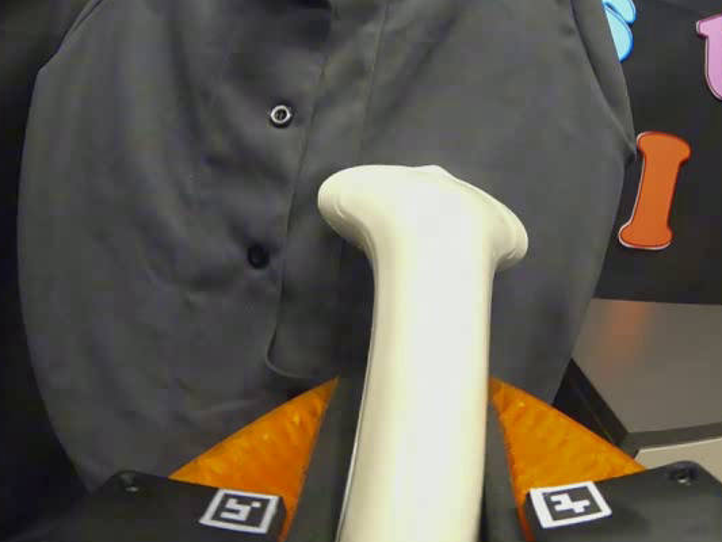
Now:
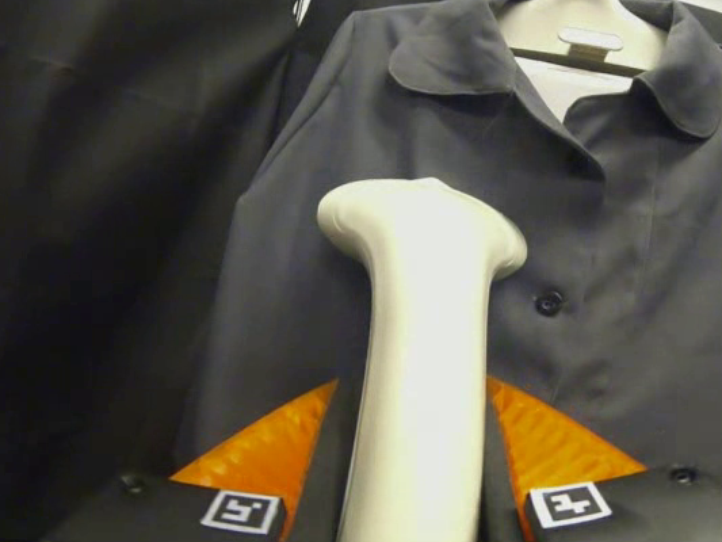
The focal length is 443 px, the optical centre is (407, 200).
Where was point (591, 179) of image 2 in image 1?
[318, 7]
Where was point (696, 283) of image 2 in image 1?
[433, 94]
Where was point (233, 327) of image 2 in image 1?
[36, 173]
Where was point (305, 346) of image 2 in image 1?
[89, 182]
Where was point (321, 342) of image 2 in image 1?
[100, 176]
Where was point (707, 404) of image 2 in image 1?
hidden
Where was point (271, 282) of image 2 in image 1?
[63, 131]
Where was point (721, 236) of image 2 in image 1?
[461, 52]
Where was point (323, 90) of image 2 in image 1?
out of view
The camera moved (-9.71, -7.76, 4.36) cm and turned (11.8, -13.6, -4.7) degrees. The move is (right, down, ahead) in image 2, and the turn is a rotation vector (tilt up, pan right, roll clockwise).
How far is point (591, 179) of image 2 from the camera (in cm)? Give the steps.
Match in image 1: (318, 7)
Lens distortion: too large to triangulate
Depth ≈ 26.2 cm
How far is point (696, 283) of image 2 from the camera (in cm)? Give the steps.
Match in image 1: (433, 94)
Lens distortion: too large to triangulate
Depth ≈ 23.6 cm
